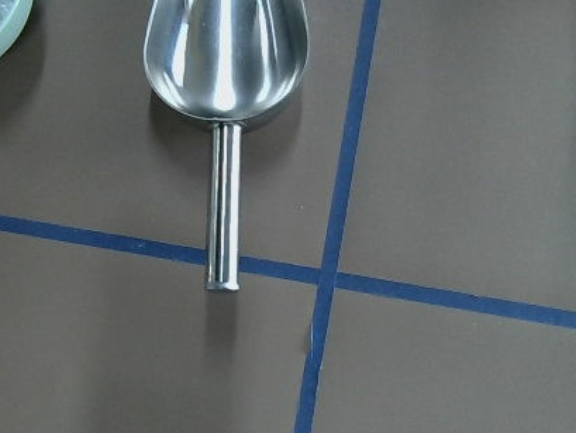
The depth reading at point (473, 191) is 410 mm.
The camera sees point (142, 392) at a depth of 394 mm.
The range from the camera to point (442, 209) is 409 mm.
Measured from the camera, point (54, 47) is 420 mm away.
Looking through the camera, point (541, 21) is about 424 mm away.
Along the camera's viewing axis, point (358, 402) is 394 mm out.
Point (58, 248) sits 404 mm from the camera.
